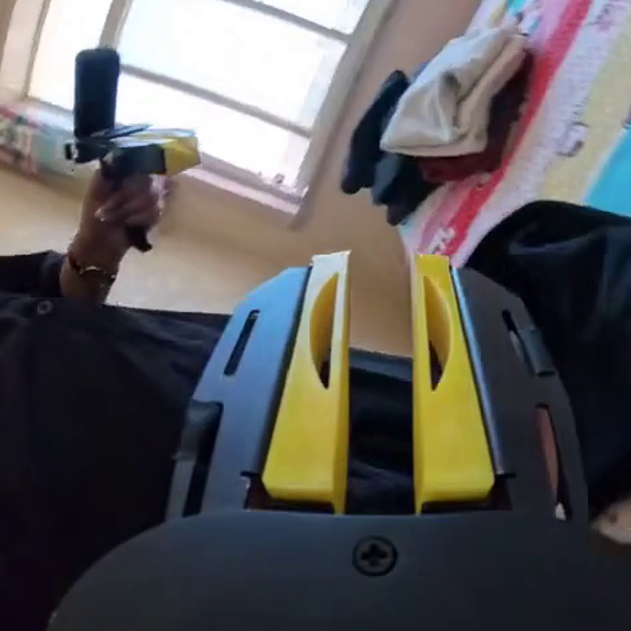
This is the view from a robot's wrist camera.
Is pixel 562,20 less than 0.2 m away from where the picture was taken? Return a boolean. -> false
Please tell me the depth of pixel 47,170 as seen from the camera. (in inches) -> 70.1 in
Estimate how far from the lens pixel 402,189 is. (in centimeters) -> 100.4 cm
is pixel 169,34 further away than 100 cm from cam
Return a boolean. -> true
